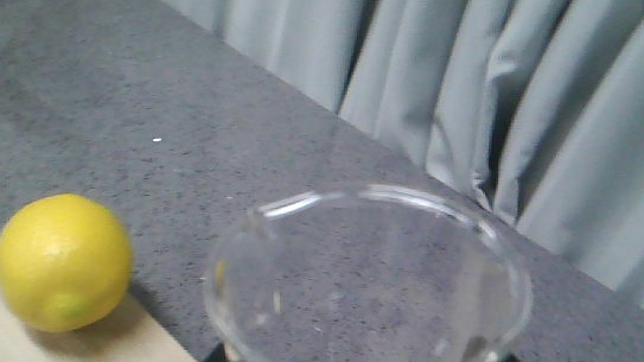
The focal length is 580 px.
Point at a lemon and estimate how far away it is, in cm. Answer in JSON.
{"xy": [63, 260], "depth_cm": 27.9}
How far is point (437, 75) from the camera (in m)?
0.55
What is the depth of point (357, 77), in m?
0.60
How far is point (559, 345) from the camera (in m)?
0.44
